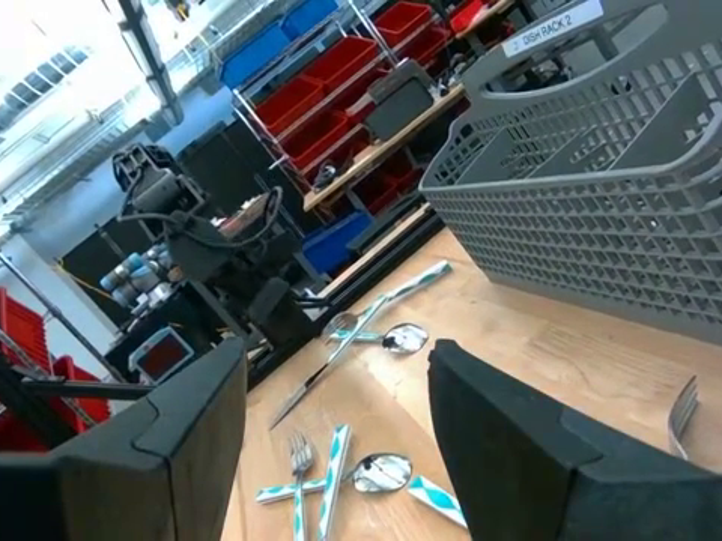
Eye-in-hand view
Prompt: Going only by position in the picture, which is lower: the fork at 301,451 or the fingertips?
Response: the fork at 301,451

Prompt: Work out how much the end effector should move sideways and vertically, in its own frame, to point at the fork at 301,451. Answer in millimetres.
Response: left 3 millimetres and down 293 millimetres

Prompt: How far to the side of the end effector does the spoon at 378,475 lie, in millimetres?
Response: right 57 millimetres

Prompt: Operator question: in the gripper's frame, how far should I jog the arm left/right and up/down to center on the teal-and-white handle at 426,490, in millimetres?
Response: right 81 millimetres and down 203 millimetres

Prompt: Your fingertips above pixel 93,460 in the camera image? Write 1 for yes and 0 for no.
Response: 1

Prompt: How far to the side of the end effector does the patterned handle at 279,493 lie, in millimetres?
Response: left 25 millimetres

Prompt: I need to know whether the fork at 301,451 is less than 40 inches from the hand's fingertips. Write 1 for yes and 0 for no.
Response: 1

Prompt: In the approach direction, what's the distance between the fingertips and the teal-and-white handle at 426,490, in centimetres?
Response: approx. 16.6 centimetres

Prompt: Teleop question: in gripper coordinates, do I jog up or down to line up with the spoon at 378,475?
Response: down

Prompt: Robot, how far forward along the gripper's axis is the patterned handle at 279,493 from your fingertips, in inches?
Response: approx. 10.3 inches

